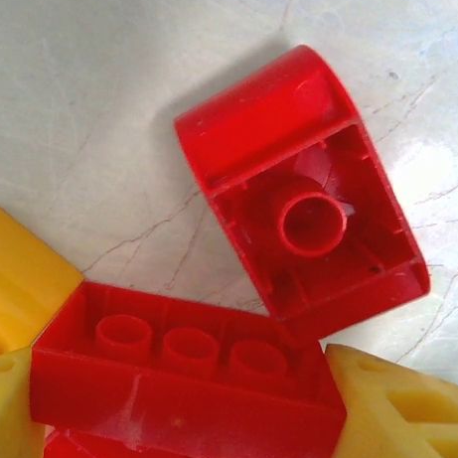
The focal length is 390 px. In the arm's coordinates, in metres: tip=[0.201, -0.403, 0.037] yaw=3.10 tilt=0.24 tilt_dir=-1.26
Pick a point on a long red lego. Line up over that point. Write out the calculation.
Long red lego: at (187, 374)
Going straight down, the gripper lands at: (184, 372)
Error right in the picture ≈ 0.003 m
Error up in the picture ≈ 0.010 m
Picture right, in the arm's axes = (cos(yaw), sin(yaw)) = (cos(3.10), sin(3.10)) = (-0.999, 0.042)
Picture up, in the arm's axes = (-sin(yaw), cos(yaw)) = (-0.042, -0.999)
Move = error right * picture right + error up * picture up = 0.003 * (-0.999, 0.042) + 0.010 * (-0.042, -0.999) = (-0.003, -0.010) m
New position = tip + move = (0.201, -0.403) + (-0.003, -0.010) = (0.198, -0.413) m
Distance to move = sqrt((-0.003)^2 + (-0.010)^2) = 0.010 m
Lined up to begin with (within 0.02 m)? 0.010 < 0.02, so yes
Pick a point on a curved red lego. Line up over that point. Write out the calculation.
Curved red lego: at (306, 194)
Going straight down, the gripper lands at: (184, 372)
Error right in the picture ≈ 0.024 m
Error up in the picture ≈ 0.044 m
Picture right, in the arm's axes = (cos(yaw), sin(yaw)) = (cos(3.10), sin(3.10)) = (-0.999, 0.042)
Picture up, in the arm's axes = (-sin(yaw), cos(yaw)) = (-0.042, -0.999)
Move = error right * picture right + error up * picture up = 0.024 * (-0.999, 0.042) + 0.044 * (-0.042, -0.999) = (-0.026, -0.043) m
New position = tip + move = (0.201, -0.403) + (-0.026, -0.043) = (0.175, -0.446) m
Distance to move = sqrt((-0.026)^2 + (-0.043)^2) = 0.050 m
Lined up to begin with (within 0.02 m)? 0.050 >= 0.02, so no
